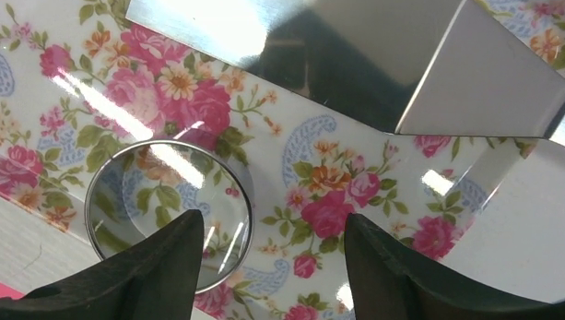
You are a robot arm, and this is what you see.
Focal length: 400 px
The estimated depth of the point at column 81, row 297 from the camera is 70 mm.
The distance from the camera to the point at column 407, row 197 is 199 mm.
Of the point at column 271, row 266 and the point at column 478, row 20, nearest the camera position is the point at column 478, row 20.
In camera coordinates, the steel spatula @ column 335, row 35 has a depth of 180 mm.
